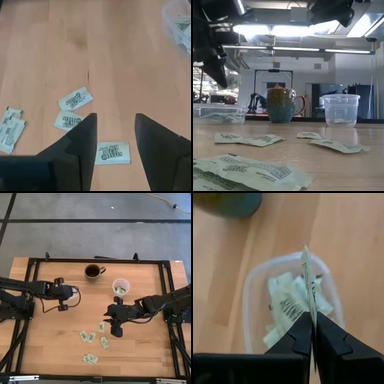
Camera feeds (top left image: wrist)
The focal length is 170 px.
[INFO] the loose sachet @ (113, 154) ahead of fingertips along the gripper's pointing direction (cm): 14
[INFO] the loose sachet @ (113, 154) L/R of the jaws: right
[INFO] vertical aim offset for the loose sachet @ (113, 154), gripper frame (cm): 14 down
